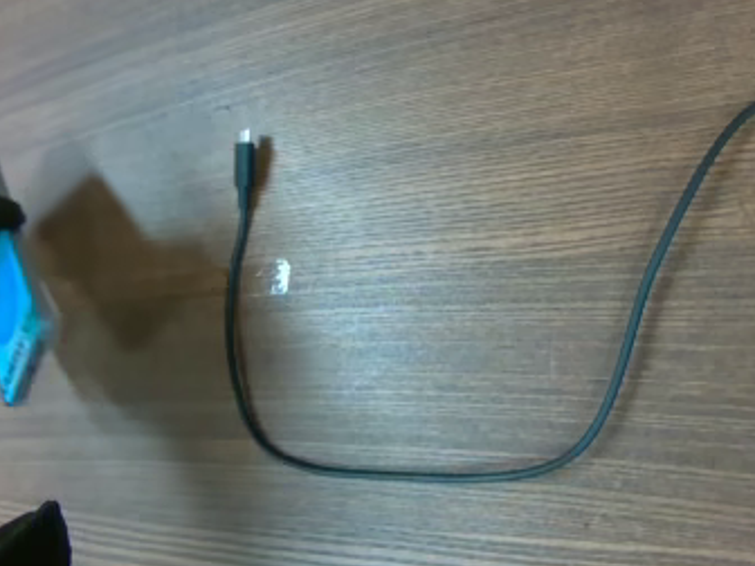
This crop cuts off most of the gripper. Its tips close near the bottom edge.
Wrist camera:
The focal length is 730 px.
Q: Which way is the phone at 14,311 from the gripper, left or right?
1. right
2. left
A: 2
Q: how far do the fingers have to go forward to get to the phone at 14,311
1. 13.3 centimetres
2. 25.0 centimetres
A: 2
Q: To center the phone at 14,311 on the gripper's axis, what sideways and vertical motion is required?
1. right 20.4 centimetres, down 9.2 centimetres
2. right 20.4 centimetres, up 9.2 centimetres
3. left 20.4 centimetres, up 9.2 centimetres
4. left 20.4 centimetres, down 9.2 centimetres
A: 4
